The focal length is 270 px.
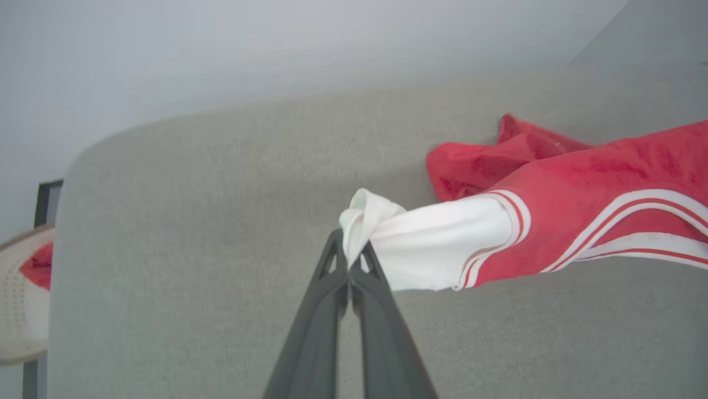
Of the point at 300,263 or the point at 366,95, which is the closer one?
the point at 300,263

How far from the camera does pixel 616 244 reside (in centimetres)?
19.7

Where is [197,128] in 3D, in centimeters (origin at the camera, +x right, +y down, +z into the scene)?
(-20.4, -8.2, 35.4)

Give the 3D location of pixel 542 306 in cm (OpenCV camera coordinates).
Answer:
(20.1, 12.3, 28.1)

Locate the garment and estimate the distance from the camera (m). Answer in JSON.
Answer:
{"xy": [586, 216], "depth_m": 0.184}

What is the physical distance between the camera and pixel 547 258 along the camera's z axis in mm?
185

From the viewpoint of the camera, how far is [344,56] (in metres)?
0.470

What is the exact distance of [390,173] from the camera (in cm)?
32.7

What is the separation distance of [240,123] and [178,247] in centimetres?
16.9

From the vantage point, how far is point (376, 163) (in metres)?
0.332

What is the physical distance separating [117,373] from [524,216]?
15.34 inches

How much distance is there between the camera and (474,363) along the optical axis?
26.5 centimetres

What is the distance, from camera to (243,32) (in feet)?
1.269

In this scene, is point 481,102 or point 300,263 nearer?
point 300,263

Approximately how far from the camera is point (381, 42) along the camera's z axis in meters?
0.462

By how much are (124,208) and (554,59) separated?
852mm

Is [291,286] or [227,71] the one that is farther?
[227,71]

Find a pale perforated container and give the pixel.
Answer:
(16, 316)

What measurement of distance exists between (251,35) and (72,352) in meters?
0.444
